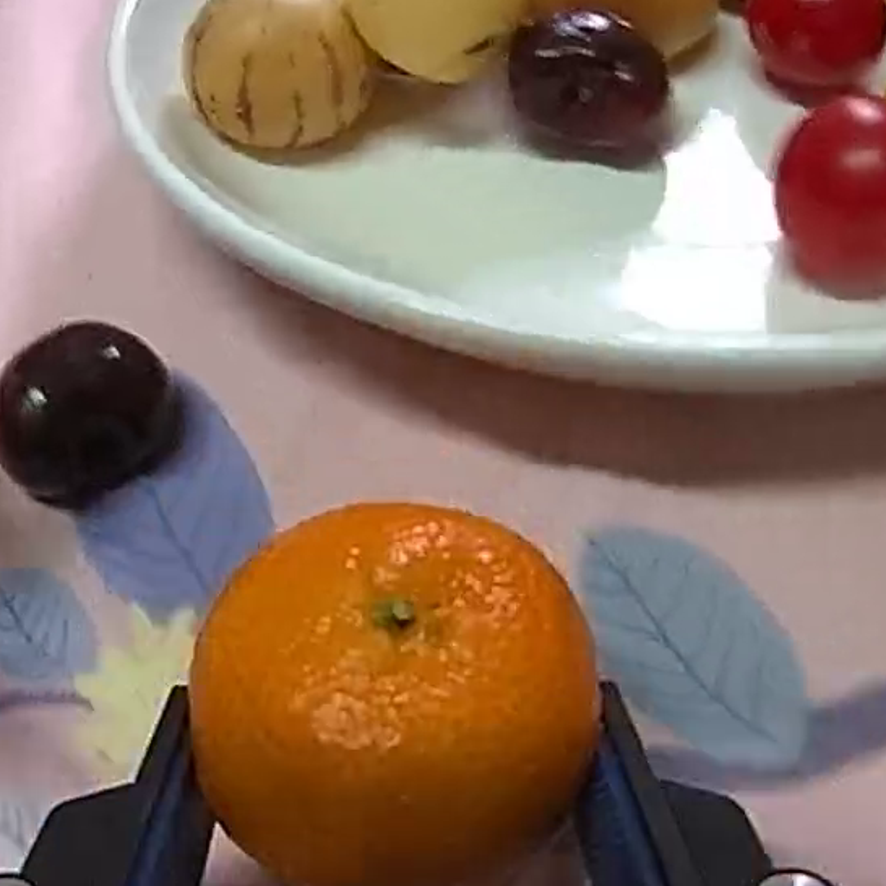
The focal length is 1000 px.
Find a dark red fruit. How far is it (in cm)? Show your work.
Position in the image: (85, 406)
Edge pixels: (44, 337), (119, 486)
Apparent size = √((119 − 44)² + (486 − 337)²) = 167 px
Physical size ≈ 2.9 cm
Distance = focal length × physical size / apparent size = 1000 × 2.9 / 167 = 17.4 cm
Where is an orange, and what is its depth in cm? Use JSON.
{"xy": [391, 685], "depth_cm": 9.2}
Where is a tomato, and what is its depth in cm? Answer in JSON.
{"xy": [860, 172], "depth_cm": 14.8}
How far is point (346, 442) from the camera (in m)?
0.17
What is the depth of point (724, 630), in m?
0.14
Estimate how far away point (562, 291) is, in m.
0.17
